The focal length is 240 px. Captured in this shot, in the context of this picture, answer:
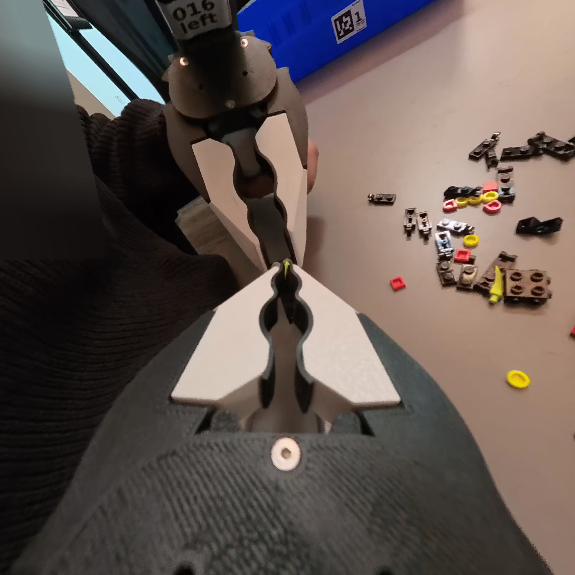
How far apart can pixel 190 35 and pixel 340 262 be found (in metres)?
0.18

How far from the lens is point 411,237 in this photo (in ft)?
0.59

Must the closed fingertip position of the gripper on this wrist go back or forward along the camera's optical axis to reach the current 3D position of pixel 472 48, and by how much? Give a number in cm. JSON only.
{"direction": "forward", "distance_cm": 8.4}

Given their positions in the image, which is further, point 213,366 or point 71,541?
point 213,366

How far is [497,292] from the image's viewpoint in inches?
5.33

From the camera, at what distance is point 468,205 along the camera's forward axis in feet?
0.56

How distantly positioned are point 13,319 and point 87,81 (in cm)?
425.2

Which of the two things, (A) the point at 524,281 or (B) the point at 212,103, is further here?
(B) the point at 212,103

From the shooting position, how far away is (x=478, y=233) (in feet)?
0.52

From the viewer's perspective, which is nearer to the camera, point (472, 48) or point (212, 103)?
point (212, 103)

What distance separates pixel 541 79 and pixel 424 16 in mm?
209

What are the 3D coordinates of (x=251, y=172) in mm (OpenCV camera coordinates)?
(-31, -97, 203)

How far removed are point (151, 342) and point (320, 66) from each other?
17.57 inches

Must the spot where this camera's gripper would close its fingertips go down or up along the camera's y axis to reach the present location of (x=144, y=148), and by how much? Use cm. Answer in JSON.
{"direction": "up", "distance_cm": 13.1}

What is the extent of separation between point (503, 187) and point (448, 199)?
1.21 inches

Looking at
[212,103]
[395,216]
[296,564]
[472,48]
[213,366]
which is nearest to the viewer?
[296,564]

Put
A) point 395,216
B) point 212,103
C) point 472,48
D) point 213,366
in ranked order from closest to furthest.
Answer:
point 213,366 → point 212,103 → point 395,216 → point 472,48

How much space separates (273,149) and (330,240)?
88 millimetres

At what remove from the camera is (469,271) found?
147 millimetres

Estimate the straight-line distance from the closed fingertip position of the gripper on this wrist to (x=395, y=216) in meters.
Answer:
0.11

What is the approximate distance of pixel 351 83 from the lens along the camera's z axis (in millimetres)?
309

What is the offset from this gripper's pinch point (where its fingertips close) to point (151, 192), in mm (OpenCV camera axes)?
(-156, -95, 124)

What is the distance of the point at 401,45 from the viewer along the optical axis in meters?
0.29

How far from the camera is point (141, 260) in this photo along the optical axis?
228 mm

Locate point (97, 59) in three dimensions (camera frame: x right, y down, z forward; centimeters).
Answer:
(-46.8, -56.1, 59.4)

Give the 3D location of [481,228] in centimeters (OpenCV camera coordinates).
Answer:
(12.8, -3.9, 16.0)

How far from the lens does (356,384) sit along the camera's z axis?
0.07m
